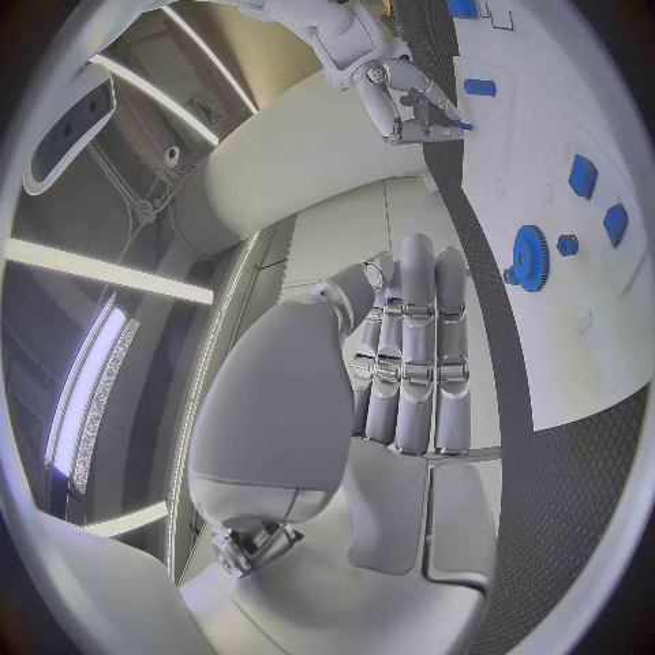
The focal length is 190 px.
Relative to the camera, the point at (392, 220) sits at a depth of 46.3 inches.
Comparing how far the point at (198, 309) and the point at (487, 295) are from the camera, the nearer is the point at (487, 295).
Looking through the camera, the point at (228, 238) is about 55.6 inches away.
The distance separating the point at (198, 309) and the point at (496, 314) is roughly 79.0 inches.
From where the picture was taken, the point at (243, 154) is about 35.8 inches away.
